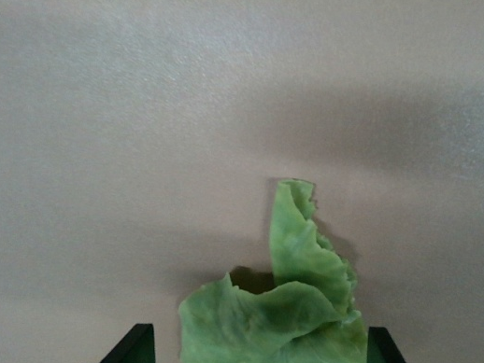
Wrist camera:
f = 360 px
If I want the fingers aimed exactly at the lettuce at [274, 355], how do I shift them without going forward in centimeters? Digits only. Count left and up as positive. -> [-0.5, -1.5]
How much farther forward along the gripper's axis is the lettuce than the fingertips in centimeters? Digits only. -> 2.0
